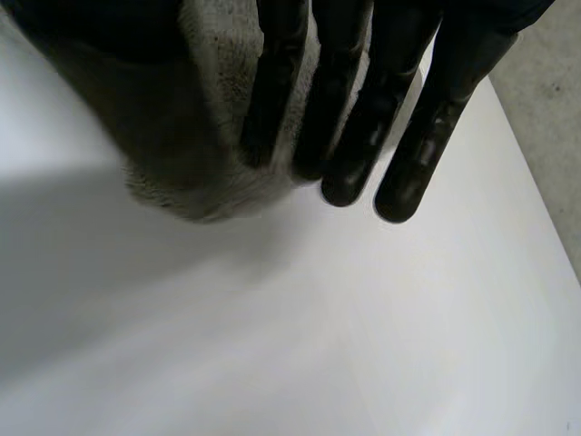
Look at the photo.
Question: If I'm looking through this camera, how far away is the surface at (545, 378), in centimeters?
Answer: 41.6 centimeters.

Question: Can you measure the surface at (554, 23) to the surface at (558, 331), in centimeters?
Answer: 45.2 centimeters.

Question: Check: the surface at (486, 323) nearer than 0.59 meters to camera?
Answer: Yep.

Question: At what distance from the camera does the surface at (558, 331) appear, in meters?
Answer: 0.481 meters.

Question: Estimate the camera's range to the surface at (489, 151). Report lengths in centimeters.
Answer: 53.2 centimeters.

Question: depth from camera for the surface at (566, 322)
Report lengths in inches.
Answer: 19.9 inches.

